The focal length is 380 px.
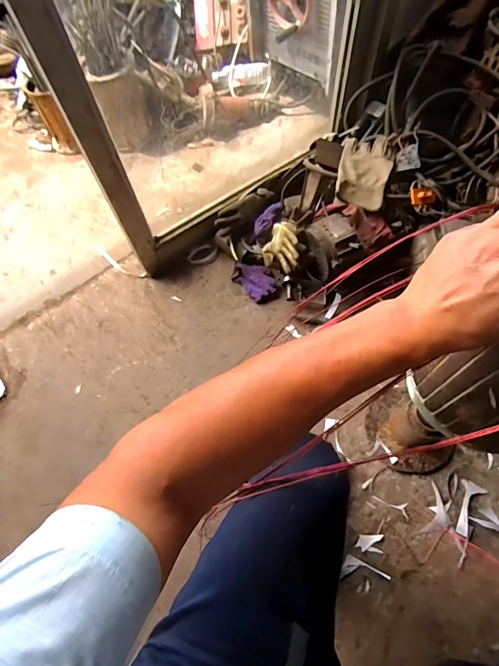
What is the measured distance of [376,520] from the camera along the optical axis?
2.727 ft

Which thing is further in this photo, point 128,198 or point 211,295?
point 211,295

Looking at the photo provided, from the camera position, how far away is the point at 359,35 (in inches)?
36.76

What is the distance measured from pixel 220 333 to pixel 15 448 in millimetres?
603

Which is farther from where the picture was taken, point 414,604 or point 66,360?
point 66,360

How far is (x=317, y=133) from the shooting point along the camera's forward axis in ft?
4.196

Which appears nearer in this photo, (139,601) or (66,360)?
(139,601)

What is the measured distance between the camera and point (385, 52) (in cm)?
100.3

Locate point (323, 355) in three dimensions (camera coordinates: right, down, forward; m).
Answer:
(0.057, 0.017, 0.290)

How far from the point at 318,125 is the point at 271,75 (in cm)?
34.8

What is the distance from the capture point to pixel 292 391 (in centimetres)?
28.1

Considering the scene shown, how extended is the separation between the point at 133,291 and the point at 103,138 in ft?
1.549

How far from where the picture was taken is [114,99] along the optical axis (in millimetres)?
1229

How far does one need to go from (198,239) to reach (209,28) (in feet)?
3.054

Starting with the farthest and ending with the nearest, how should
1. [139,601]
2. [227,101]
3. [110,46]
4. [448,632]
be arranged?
[227,101], [110,46], [448,632], [139,601]

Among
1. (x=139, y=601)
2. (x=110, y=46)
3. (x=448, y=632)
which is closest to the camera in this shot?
(x=139, y=601)

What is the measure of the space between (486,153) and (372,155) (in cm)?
32.7

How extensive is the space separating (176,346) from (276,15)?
1.100 m

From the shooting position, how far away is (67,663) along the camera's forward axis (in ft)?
0.577

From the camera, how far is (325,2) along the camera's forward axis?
108.3 cm

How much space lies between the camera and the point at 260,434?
0.279 metres

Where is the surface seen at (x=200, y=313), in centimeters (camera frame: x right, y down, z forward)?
(-14.0, -5.5, 108.1)

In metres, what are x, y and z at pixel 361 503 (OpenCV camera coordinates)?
(0.252, 0.383, 0.845)
